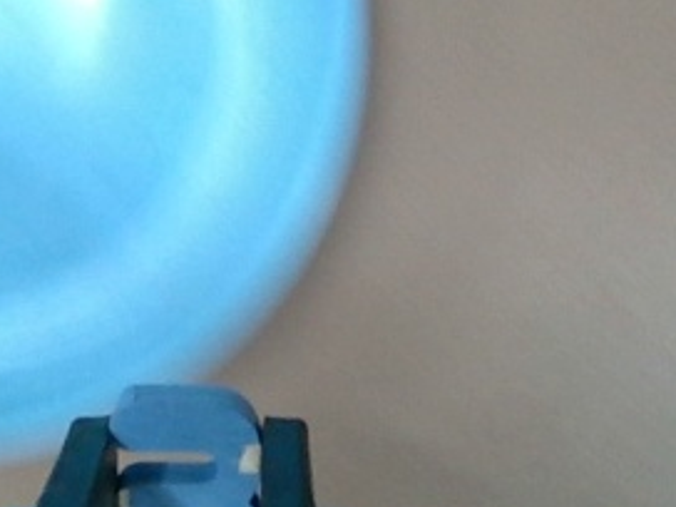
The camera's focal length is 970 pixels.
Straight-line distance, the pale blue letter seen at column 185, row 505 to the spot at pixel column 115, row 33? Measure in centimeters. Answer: 12.7 centimeters
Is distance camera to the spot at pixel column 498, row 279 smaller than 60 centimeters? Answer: yep
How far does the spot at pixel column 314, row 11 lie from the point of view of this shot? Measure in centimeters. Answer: 21.6 centimeters
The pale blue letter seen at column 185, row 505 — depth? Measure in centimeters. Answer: 14.6 centimeters
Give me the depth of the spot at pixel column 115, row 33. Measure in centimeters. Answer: 22.9 centimeters
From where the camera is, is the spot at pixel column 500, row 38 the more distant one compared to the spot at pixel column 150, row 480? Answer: yep
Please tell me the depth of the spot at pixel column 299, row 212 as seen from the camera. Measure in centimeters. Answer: 21.5 centimeters
